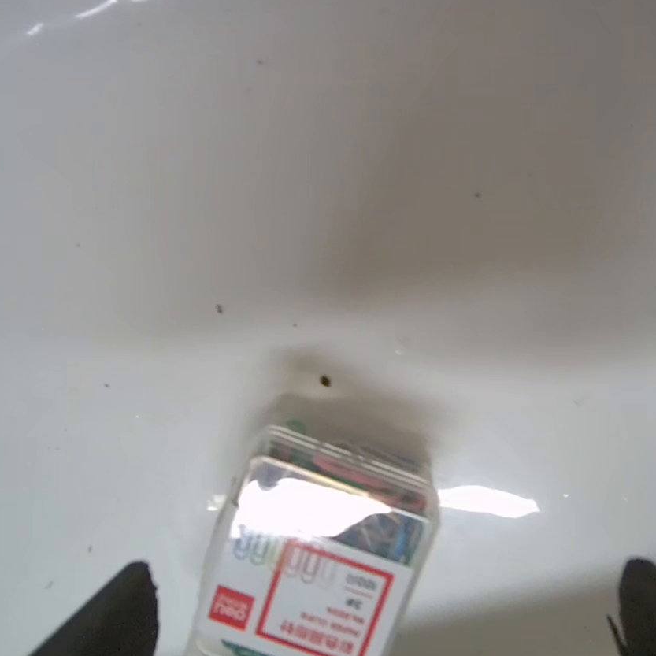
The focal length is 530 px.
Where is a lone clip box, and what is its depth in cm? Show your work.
Position in the image: (318, 568)
Endpoints: (211, 542), (406, 605)
Size in the image = √((406 − 211)² + (605 − 542)²) = 205 px
Physical size ≈ 5.3 cm
Distance = focal length × physical size ÷ size in the image = 530 × 5.3 ÷ 205 = 13.7 cm
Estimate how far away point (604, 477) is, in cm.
14.9
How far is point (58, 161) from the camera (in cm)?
14.5
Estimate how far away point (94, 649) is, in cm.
7.9
